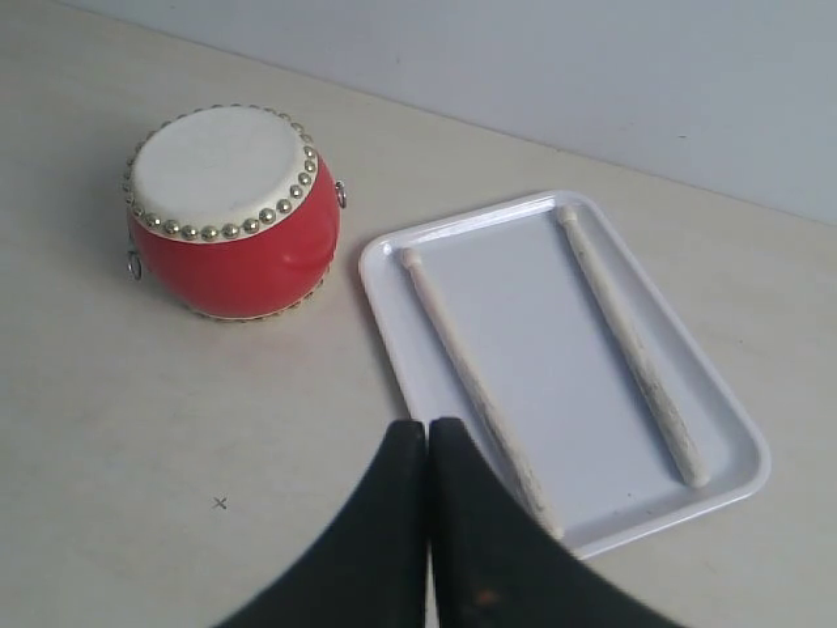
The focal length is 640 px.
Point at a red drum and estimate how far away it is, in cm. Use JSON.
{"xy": [233, 199], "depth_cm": 38.4}
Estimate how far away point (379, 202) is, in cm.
53.0
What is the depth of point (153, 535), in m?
0.38
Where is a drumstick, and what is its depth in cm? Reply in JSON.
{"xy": [644, 369], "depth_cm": 42.3}
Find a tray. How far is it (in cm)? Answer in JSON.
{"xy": [501, 264], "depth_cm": 48.6}
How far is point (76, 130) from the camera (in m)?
0.59
